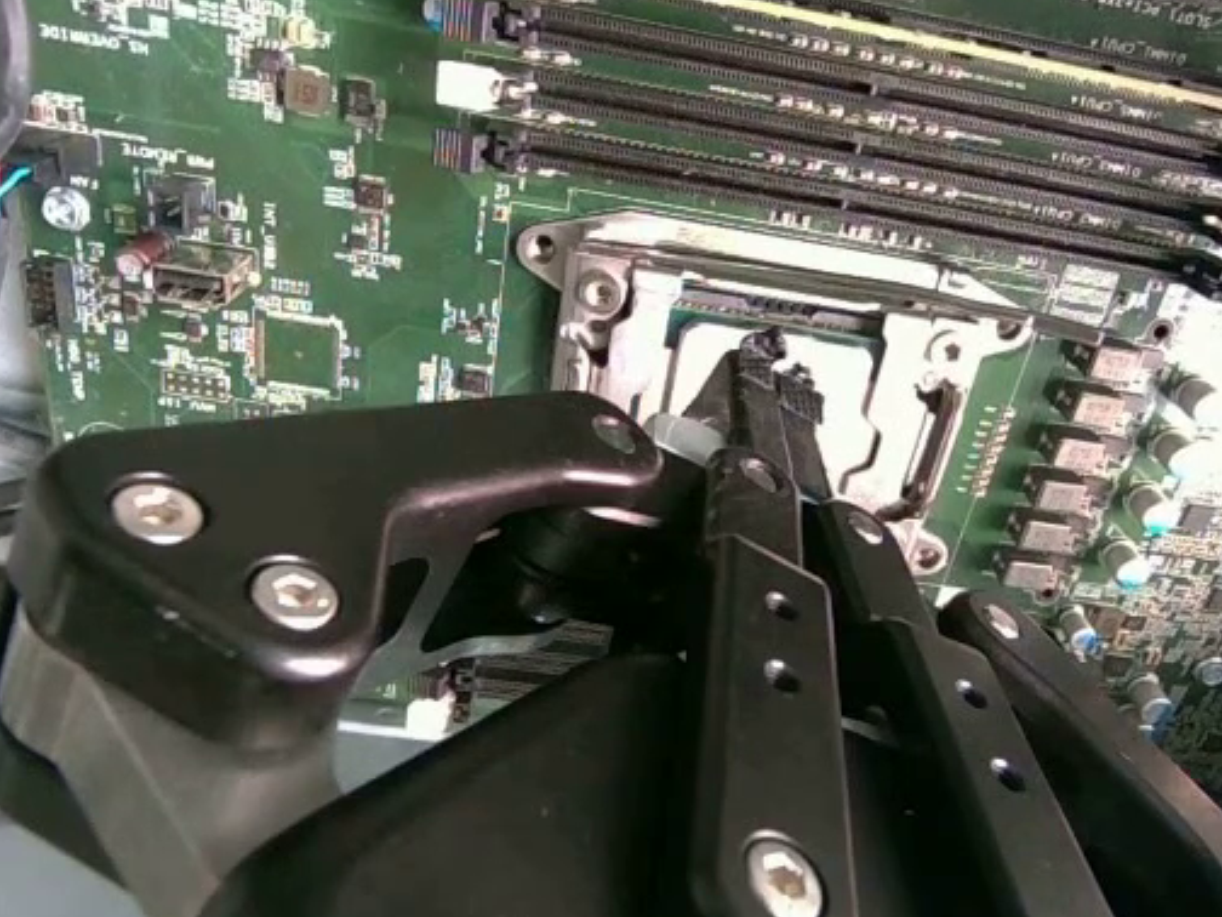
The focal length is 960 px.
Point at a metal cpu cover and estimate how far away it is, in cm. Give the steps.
Location: (893, 335)
Opposite edges: (521, 235), (962, 413)
Span in the image = √((962 - 521)² + (413 - 235)²) = 476 px
Actual span ≈ 9.4 cm
Depth = focal length × actual span / span in the image = 960 × 9.4 / 476 = 19.0 cm
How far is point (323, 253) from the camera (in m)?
0.182
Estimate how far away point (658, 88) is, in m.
0.167
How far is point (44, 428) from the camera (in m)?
0.213
